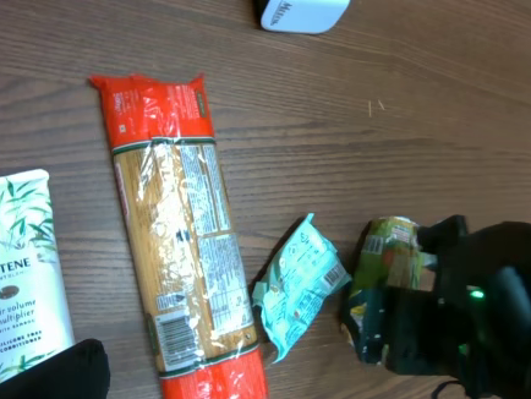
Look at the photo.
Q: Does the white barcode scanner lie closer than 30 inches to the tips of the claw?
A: yes
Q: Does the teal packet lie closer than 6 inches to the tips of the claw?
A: no
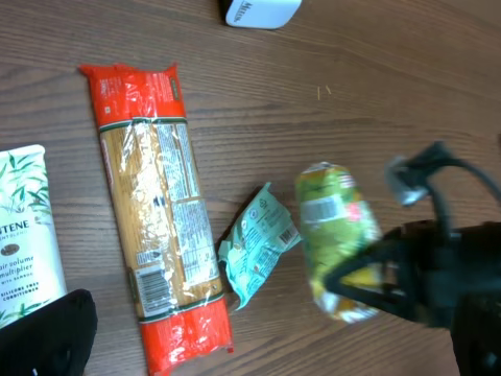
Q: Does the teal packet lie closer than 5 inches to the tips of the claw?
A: no
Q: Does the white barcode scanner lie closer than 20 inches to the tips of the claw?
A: yes
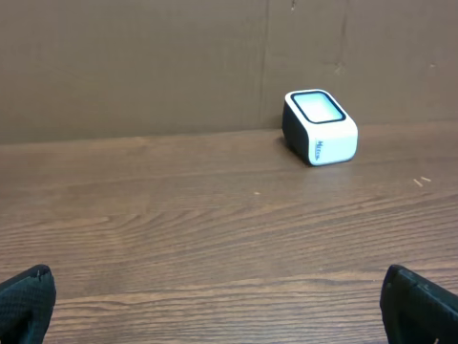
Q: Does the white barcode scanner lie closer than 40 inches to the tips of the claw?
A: yes
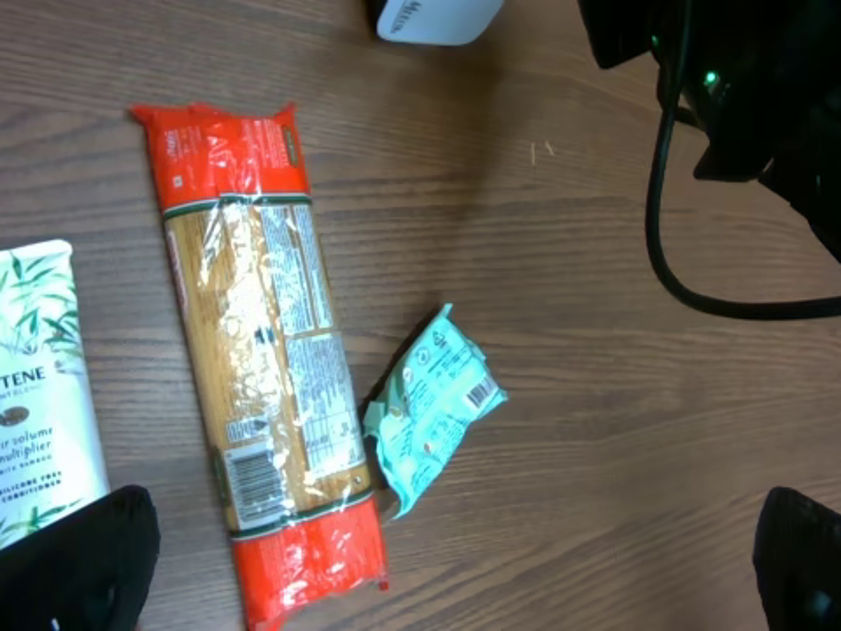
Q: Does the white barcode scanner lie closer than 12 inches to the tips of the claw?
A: no
